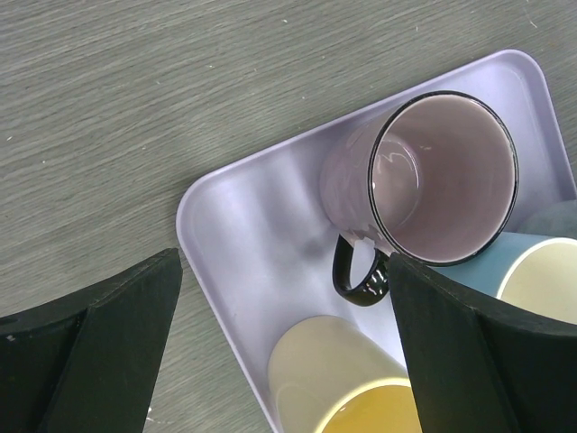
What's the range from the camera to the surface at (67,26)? 210 mm.
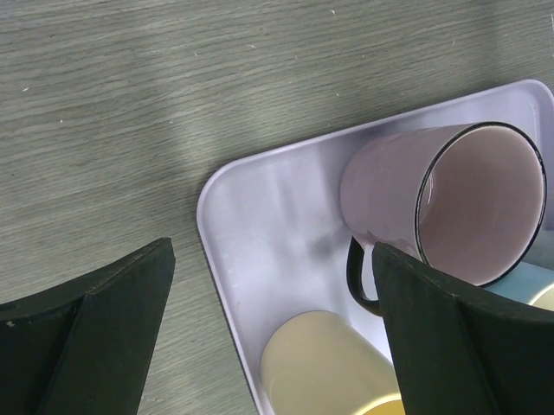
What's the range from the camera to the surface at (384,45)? 239 mm.
